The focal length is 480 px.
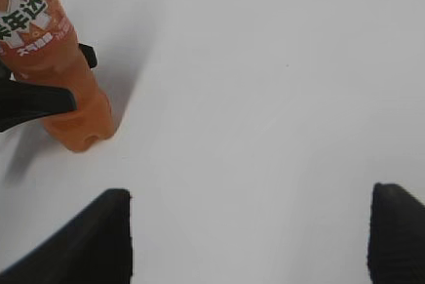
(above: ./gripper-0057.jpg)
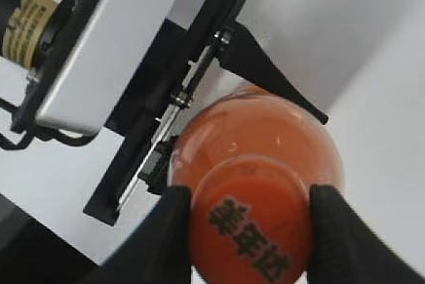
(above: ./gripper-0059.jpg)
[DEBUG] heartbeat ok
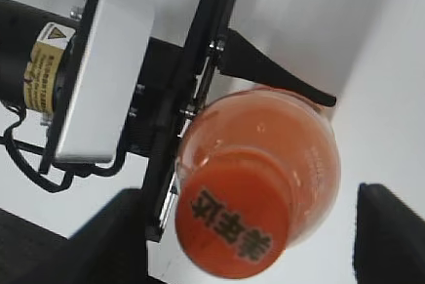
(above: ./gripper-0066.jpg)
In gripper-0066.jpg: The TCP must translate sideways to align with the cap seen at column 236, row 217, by 0.004 m to the left.
